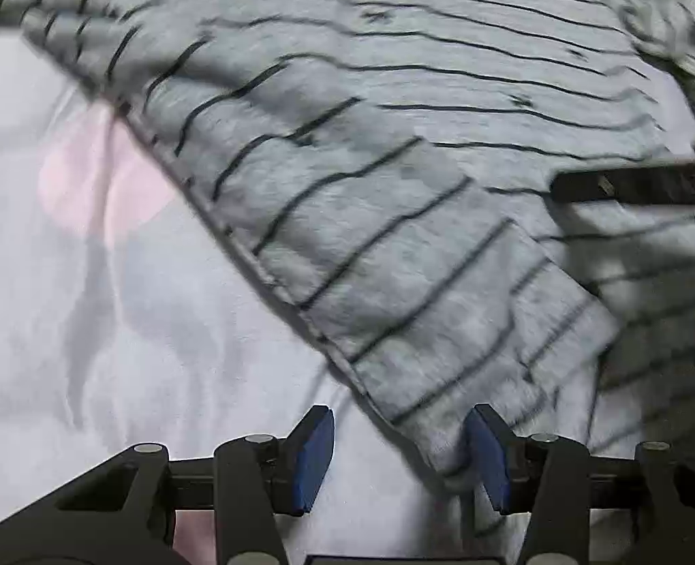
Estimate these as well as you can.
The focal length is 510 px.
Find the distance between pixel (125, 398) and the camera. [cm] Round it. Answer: ~16 centimeters
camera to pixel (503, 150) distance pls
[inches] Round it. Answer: ~10 inches
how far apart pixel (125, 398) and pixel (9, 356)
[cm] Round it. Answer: ~5 centimeters
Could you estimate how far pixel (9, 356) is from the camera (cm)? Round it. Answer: ~15 centimeters
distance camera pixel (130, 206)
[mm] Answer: ~183 millimeters
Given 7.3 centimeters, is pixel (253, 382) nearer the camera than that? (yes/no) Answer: no
